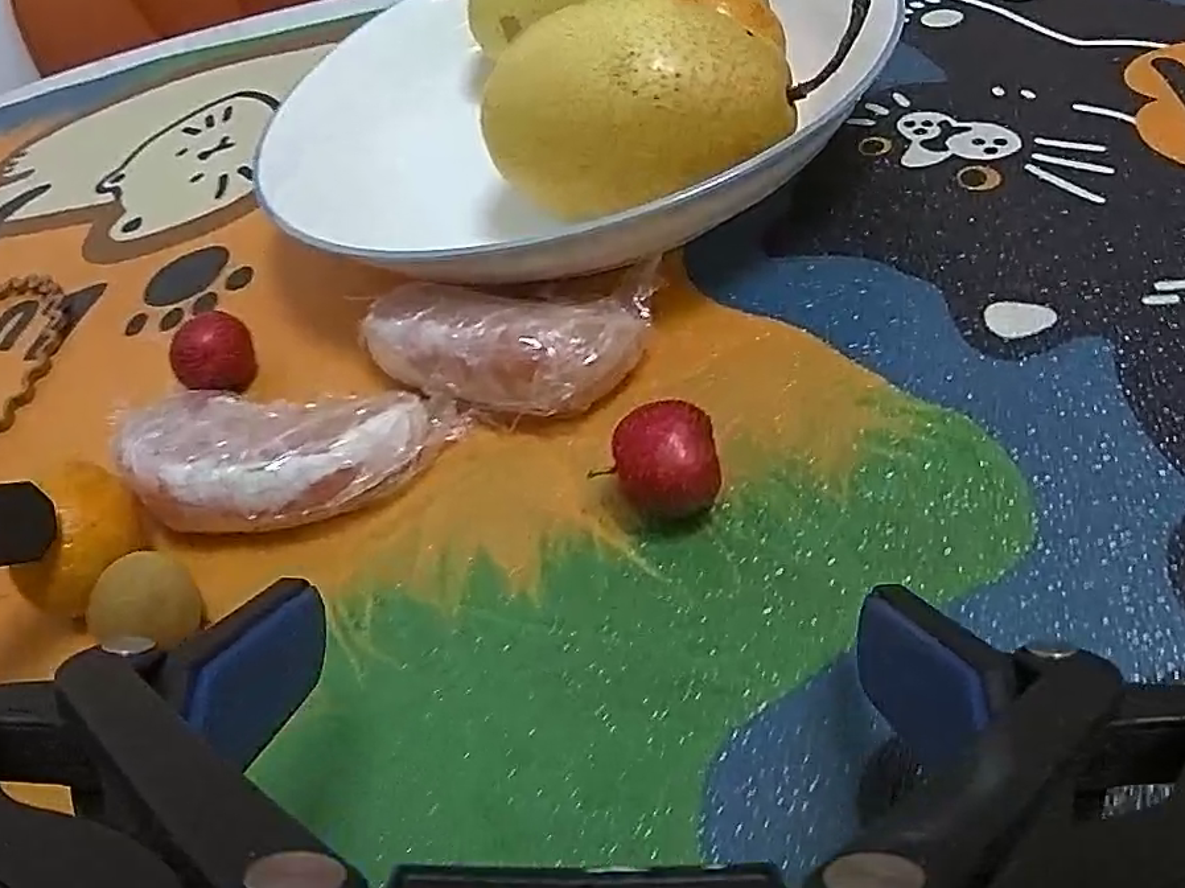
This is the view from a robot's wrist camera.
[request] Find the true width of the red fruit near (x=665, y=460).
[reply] 2.1cm.
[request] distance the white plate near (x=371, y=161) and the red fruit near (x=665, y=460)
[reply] 17.7cm.
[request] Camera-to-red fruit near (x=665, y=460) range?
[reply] 19.4cm.
